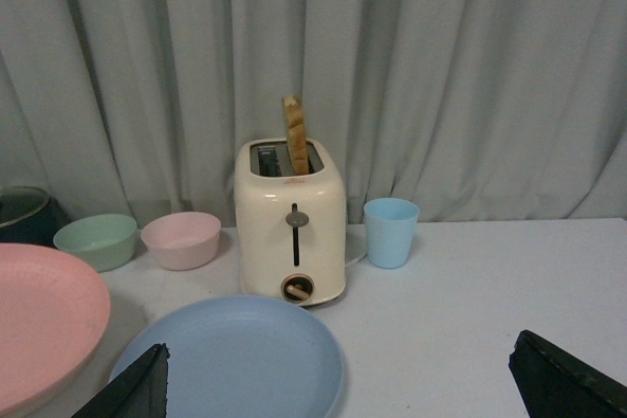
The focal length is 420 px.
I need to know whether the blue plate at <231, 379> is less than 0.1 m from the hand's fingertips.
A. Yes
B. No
B.
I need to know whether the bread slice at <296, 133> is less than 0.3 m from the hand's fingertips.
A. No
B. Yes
A.
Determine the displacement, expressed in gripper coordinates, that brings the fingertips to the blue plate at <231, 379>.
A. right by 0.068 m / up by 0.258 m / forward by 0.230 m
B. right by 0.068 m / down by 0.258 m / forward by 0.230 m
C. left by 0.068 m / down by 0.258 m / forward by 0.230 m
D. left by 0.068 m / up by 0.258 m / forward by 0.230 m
C.
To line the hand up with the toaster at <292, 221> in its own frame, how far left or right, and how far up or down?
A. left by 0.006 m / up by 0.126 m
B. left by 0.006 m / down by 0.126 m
B.
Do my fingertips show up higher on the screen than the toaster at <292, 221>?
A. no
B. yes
A.
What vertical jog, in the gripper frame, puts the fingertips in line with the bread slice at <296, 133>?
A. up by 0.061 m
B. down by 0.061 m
B.
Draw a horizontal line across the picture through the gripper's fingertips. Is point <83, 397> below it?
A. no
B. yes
B.
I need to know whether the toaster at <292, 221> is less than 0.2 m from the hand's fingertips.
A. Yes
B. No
B.
